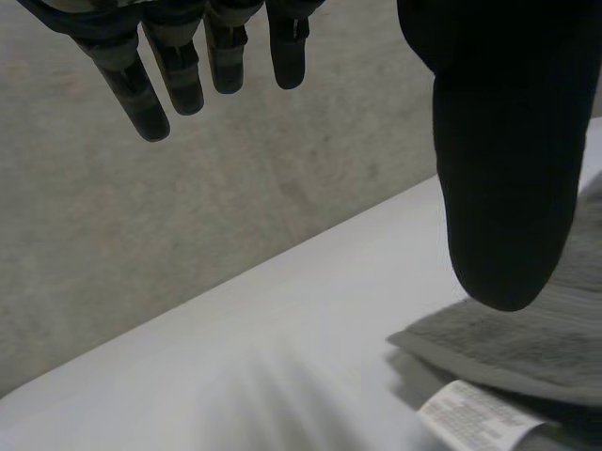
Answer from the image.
range the spot at <419, 69> to the spot at <217, 163> (centimeters) = 49
closer to viewer the spot at <23, 178> vs the spot at <419, 69> = spot at <23, 178>
the spot at <217, 163> behind the spot at <411, 296> (depth) (centimeters) = 27
range the spot at <390, 158> to the spot at <316, 341> (centimeters) = 52
estimated depth of the spot at <390, 158> (centimeters) = 79
viewer distance to the spot at <316, 341> (centimeters) = 38
true distance the spot at <207, 196> to the spot at <411, 296> (centimeters) = 42
the spot at <207, 196> depth from viewpoint (centimeters) = 66
